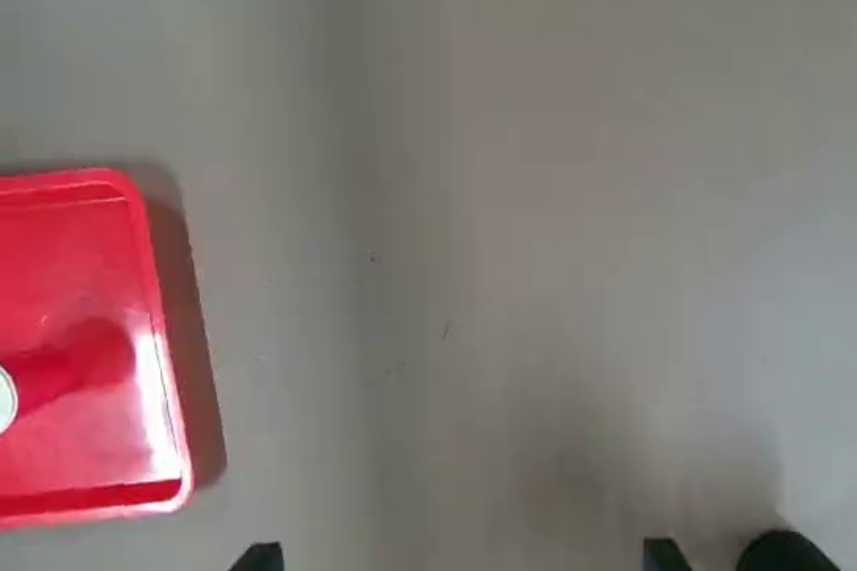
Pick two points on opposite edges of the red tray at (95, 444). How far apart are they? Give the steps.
Physical size ≈ 33.7 cm
Opposite edges: (75, 172), (97, 518)
Size in pixels = √((97 - 75)² + (518 - 172)²) = 347 px
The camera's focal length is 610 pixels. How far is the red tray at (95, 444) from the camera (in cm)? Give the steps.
Depth = focal length × physical size / size in pixels = 610 × 33.7 / 347 = 59.2 cm
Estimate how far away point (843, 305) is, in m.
0.59
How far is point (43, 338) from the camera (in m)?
0.60
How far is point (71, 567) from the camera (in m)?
0.64
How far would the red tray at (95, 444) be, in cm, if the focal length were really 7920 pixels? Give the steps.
Depth = focal length × physical size / size in pixels = 7920 × 33.7 / 347 = 769.2 cm
